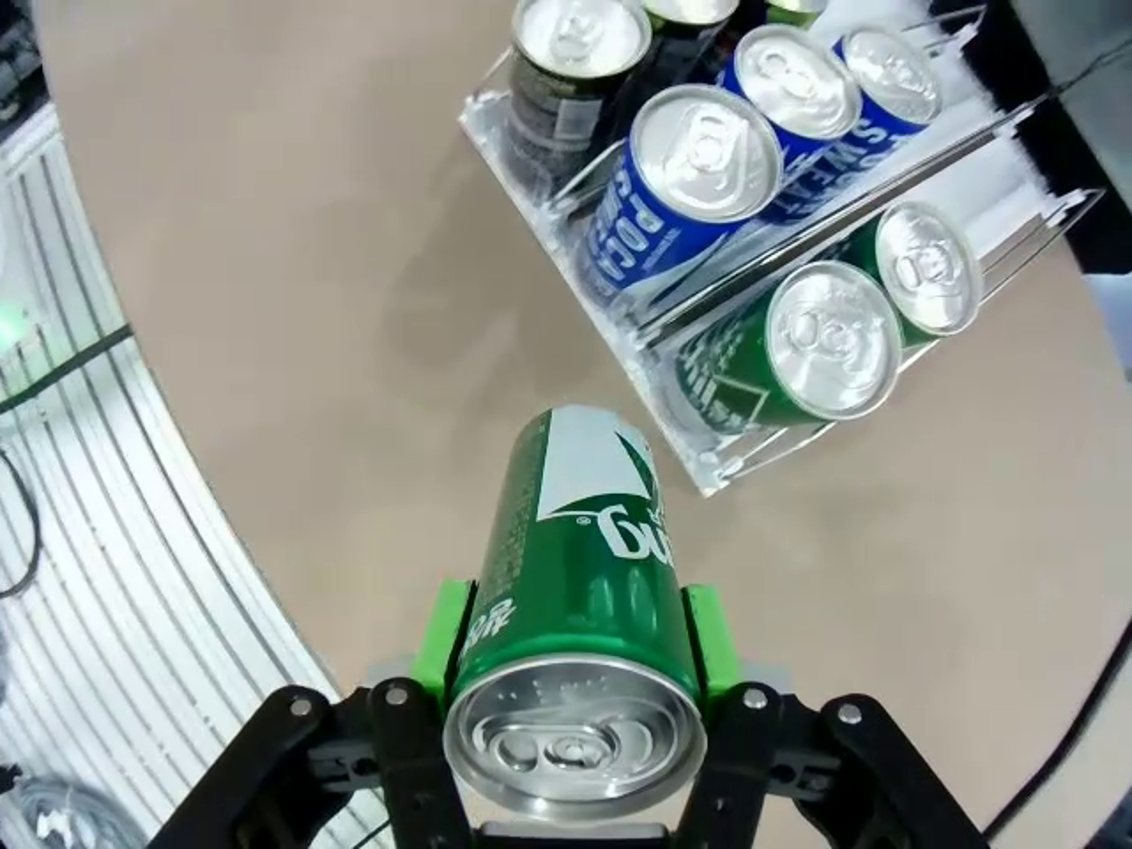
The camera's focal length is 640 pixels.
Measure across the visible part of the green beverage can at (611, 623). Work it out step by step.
Physical size ≈ 4.3 cm
Edge pixels: (476, 593), (690, 641)
Size in the image = sqrt((690 - 476)^2 + (641 - 593)^2) = 219 px
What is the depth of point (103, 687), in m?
0.409
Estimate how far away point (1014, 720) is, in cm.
35.2
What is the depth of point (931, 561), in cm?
34.6
